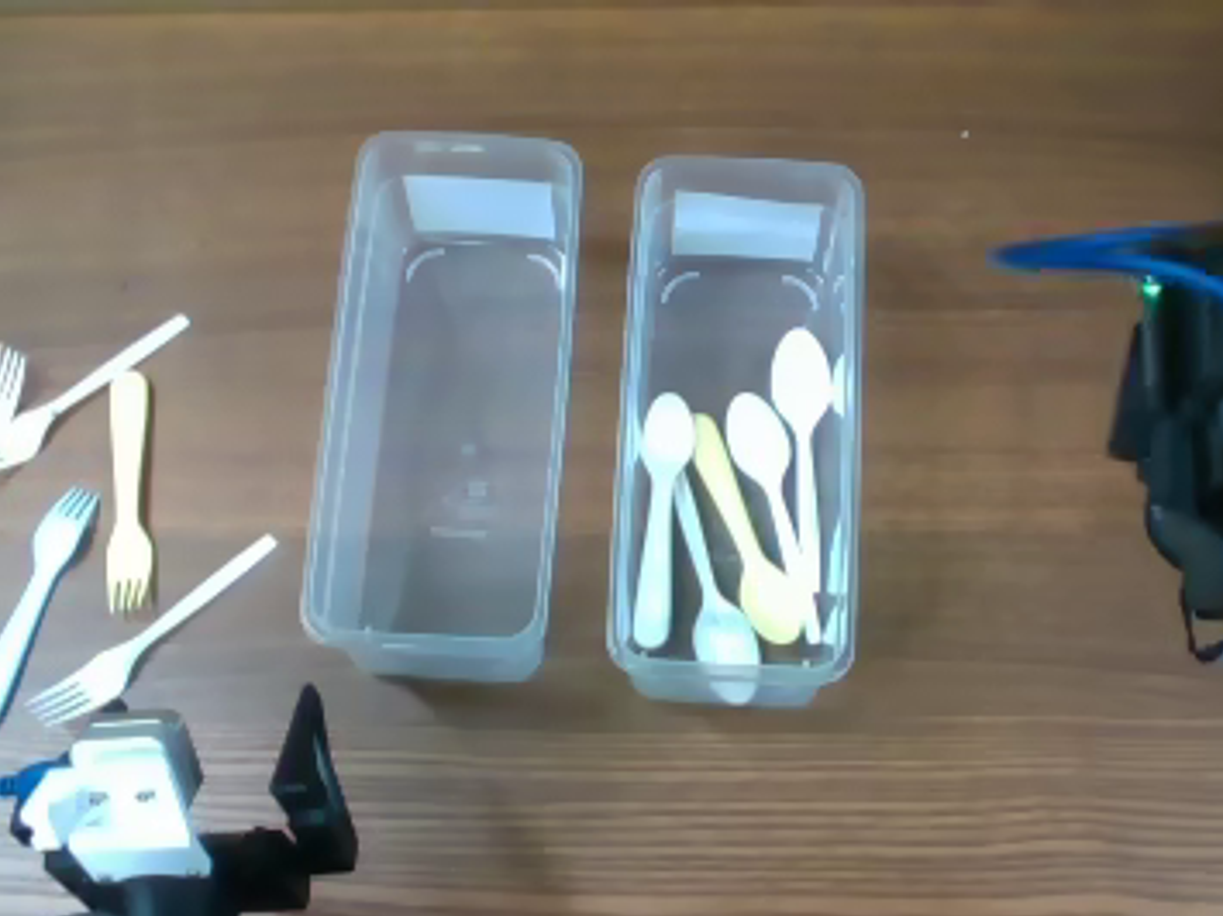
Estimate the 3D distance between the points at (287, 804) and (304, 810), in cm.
0.9
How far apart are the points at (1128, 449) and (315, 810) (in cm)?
40.7
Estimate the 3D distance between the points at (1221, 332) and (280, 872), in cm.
44.8
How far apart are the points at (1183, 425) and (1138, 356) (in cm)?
13.6
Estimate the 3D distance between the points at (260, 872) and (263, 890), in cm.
1.9
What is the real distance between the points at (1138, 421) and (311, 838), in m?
0.42
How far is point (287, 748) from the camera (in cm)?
71.7
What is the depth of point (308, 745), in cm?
71.8
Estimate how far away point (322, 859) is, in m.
0.74
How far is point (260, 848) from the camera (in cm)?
68.3
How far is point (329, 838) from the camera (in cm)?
71.8
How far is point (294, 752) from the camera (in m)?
0.71
